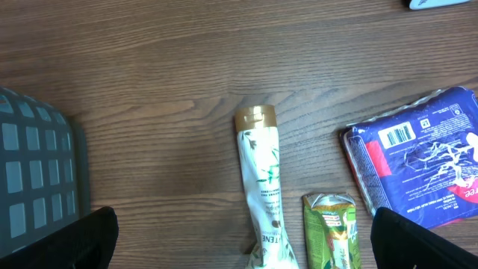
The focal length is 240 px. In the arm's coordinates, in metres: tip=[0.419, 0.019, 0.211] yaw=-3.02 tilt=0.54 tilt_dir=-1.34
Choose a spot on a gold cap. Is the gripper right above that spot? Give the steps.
Gold cap: at (255, 116)
Going straight down, the gripper lands at: (248, 179)
Gap right in the picture ≈ 0.006 m
Gap up in the picture ≈ 0.069 m
Picture right, in the arm's axes = (cos(yaw), sin(yaw)) = (cos(-3.02), sin(-3.02)) = (-0.993, -0.121)
Picture up, in the arm's axes = (-sin(yaw), cos(yaw)) = (0.121, -0.993)
Move = gap right * picture right + gap up * picture up = 0.006 * (-0.993, -0.121) + 0.069 * (0.121, -0.993) = (0.002, -0.069) m
Target = tip + move = (0.419, 0.019) + (0.002, -0.069) = (0.421, -0.050) m
Distance to move = sqrt(0.002^2 + (-0.069)^2) = 0.069 m
Lined up (within 0.02 m)? 0.069 >= 0.02, so no
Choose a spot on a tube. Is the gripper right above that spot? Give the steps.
Tube: at (272, 255)
Going straight down, the gripper lands at: (248, 179)
Gap right in the picture ≈ 0.026 m
Gap up in the picture ≈ -0.076 m
Picture right, in the arm's axes = (cos(yaw), sin(yaw)) = (cos(-3.02), sin(-3.02)) = (-0.993, -0.121)
Picture up, in the arm's axes = (-sin(yaw), cos(yaw)) = (0.121, -0.993)
Move = gap right * picture right + gap up * picture up = 0.026 * (-0.993, -0.121) + (-0.076) * (0.121, -0.993) = (-0.035, 0.072) m
Target = tip + move = (0.419, 0.019) + (-0.035, 0.072) = (0.384, 0.091) m
Distance to move = sqrt((-0.035)^2 + 0.072^2) = 0.080 m
Lined up (within 0.02 m)? 0.080 >= 0.02, so no
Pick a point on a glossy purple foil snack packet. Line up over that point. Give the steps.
Glossy purple foil snack packet: at (411, 148)
Going straight down, the gripper lands at: (248, 179)
Gap right in the picture ≈ 0.164 m
Gap up in the picture ≈ 0.035 m
Picture right, in the arm's axes = (cos(yaw), sin(yaw)) = (cos(-3.02), sin(-3.02)) = (-0.993, -0.121)
Picture up, in the arm's axes = (-sin(yaw), cos(yaw)) = (0.121, -0.993)
Move = gap right * picture right + gap up * picture up = 0.164 * (-0.993, -0.121) + 0.035 * (0.121, -0.993) = (-0.159, -0.055) m
Target = tip + move = (0.419, 0.019) + (-0.159, -0.055) = (0.260, -0.036) m
Distance to move = sqrt((-0.159)^2 + (-0.055)^2) = 0.168 m
Lined up before moving (within 0.02 m)? 0.168 >= 0.02, so no
